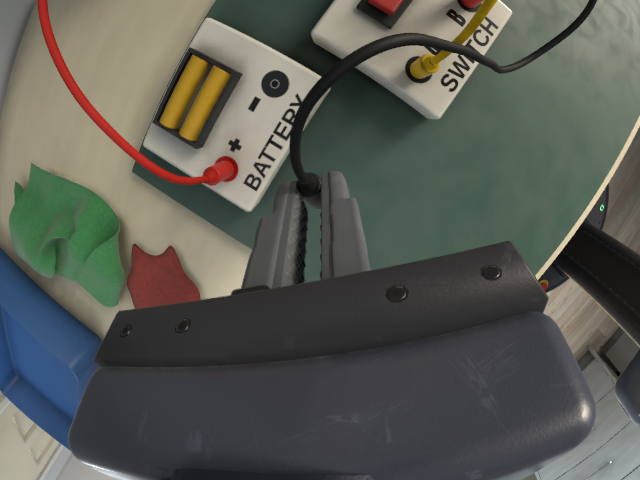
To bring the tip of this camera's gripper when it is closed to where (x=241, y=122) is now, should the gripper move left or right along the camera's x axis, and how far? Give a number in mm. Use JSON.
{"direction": "left", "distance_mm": 48}

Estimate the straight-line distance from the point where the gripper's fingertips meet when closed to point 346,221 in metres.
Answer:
0.049

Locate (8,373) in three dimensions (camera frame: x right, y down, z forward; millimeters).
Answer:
(-687, 294, 397)

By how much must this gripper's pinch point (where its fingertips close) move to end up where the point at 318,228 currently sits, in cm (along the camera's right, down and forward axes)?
(0.2, 1.4, 8.9)

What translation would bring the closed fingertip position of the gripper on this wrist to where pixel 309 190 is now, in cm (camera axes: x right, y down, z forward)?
(-0.2, 0.1, -1.4)

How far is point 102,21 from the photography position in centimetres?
18.7

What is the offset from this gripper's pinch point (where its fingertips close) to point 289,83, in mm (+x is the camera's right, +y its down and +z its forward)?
(-16, -75, 25)

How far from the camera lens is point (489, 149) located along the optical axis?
0.209 metres

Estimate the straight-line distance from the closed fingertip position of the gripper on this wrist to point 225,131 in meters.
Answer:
0.087

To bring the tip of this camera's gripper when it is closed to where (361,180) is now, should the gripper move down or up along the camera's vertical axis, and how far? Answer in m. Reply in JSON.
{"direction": "up", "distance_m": 0.021}

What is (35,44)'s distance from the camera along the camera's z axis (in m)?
0.189

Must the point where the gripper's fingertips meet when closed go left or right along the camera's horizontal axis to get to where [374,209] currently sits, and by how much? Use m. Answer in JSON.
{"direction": "right", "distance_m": 0.044}

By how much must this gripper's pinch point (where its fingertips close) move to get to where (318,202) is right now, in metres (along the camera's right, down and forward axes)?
(0.002, 0.004, 0.000)

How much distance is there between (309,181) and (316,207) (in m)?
0.031

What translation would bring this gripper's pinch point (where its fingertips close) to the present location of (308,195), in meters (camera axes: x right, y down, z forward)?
(-0.002, 0.003, -0.013)

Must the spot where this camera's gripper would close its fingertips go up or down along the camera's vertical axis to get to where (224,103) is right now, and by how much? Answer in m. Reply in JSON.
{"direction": "up", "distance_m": 0.065}

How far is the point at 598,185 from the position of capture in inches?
8.17

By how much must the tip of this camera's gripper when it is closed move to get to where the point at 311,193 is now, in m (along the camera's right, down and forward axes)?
(-0.001, 0.002, -0.013)
